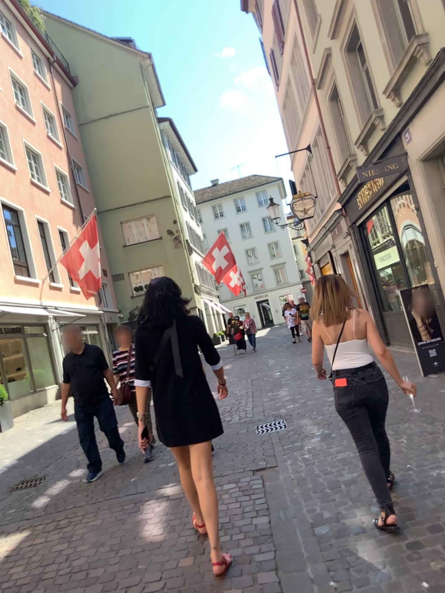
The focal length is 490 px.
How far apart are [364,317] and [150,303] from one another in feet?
4.34

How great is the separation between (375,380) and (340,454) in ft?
5.15

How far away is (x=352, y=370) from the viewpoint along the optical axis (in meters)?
3.04

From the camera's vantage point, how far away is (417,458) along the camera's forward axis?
3.77 m

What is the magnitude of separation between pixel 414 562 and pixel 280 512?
1.15m

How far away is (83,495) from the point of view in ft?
15.3

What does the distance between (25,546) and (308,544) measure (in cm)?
214

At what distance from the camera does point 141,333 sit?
2988mm

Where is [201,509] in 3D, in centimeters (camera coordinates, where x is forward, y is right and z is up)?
(283, -13, -124)

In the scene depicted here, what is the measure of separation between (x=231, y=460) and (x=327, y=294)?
7.82ft

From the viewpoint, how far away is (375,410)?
9.78 feet

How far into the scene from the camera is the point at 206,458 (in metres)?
2.89

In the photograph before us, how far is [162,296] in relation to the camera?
2.93m

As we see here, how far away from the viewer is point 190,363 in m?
2.90

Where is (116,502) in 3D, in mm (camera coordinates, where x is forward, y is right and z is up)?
(4277, -934, -1808)

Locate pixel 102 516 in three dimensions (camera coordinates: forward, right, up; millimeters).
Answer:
(3986, -983, -1798)

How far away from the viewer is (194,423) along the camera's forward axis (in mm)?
2842
